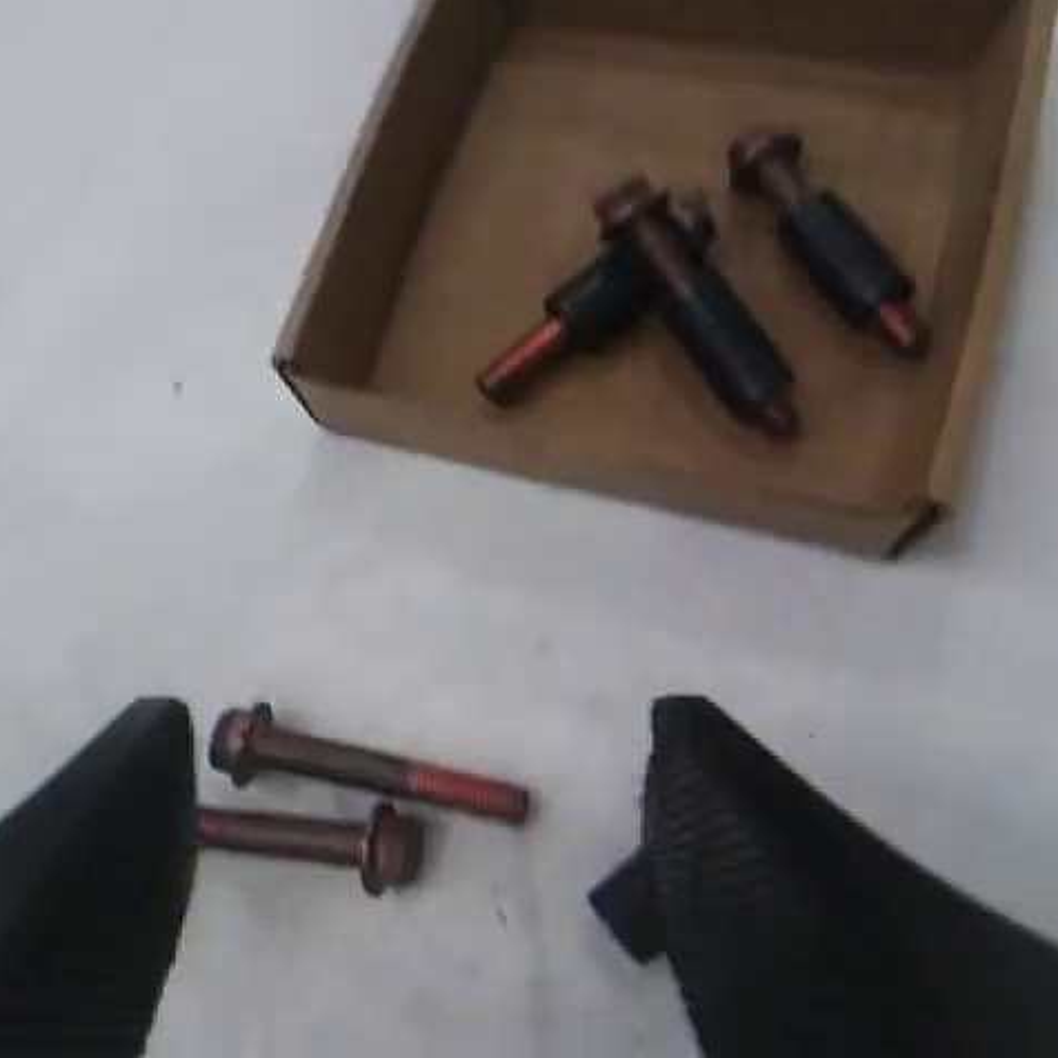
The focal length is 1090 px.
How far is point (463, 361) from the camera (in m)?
0.30
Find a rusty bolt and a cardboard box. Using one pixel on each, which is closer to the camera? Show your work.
Rusty bolt: at (252, 745), depth ≈ 25.3 cm
Cardboard box: at (523, 101), depth ≈ 33.1 cm
Comparison: 25.3 < 33.1
Closer to the camera: rusty bolt
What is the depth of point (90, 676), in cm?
27.8
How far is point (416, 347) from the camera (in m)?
0.30
